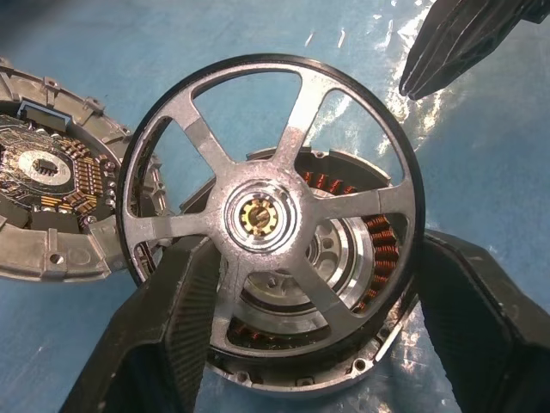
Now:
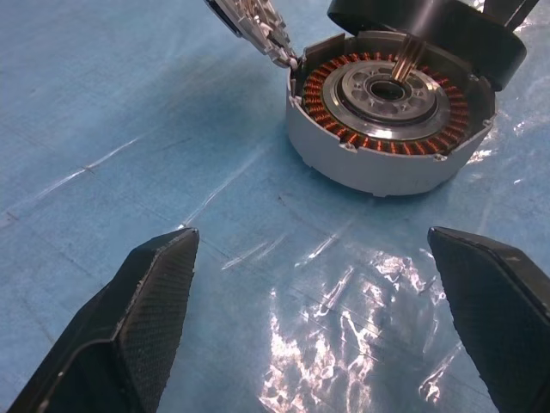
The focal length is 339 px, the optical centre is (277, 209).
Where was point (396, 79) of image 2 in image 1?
moved
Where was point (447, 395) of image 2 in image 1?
out of view
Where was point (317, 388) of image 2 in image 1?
out of view
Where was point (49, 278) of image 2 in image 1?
out of view
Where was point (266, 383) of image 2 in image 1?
out of view
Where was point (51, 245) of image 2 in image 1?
out of view
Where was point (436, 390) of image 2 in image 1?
out of view
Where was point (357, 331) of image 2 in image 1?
out of view
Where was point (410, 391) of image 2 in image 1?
out of view
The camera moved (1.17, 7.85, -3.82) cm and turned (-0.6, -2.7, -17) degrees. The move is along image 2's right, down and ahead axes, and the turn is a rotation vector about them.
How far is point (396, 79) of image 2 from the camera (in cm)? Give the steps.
Same point in image 1: it moved, so can't triangulate
Depth by eye ≈ 14.8 cm
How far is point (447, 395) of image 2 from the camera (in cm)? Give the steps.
Same point in image 1: out of view, so can't triangulate
Depth by eye ≈ 11.2 cm
